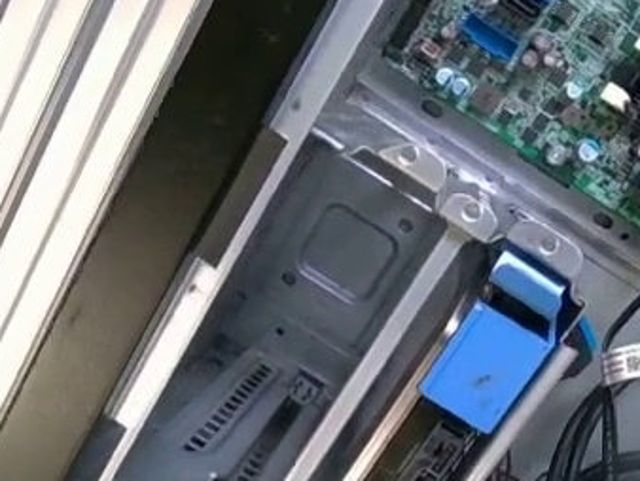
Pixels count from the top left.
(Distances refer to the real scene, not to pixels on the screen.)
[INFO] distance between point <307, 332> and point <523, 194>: 115 millimetres
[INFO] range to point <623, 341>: 312 millimetres
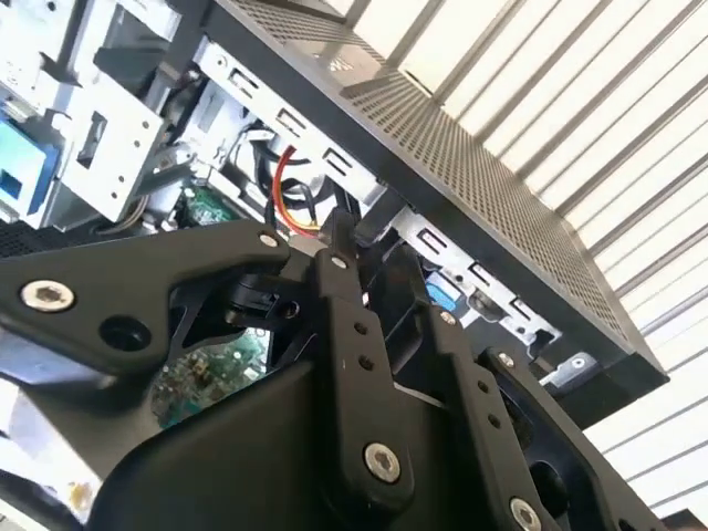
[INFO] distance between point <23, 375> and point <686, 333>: 415 millimetres
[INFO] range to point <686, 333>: 338 millimetres
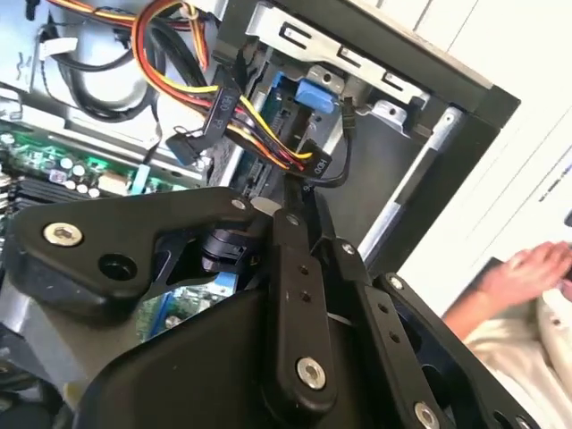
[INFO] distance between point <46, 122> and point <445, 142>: 289 millimetres
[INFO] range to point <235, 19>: 127 millimetres
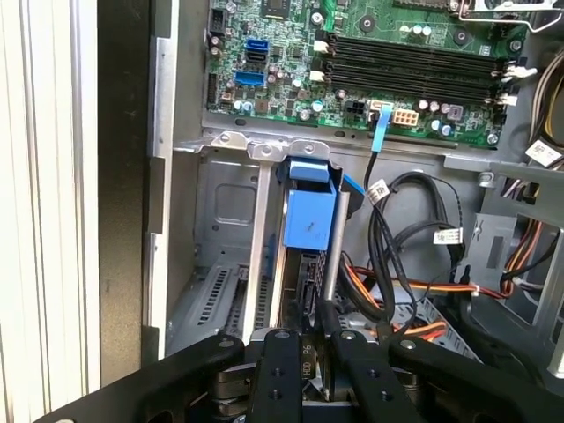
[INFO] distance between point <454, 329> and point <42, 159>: 377 millimetres
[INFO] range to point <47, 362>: 351 millimetres
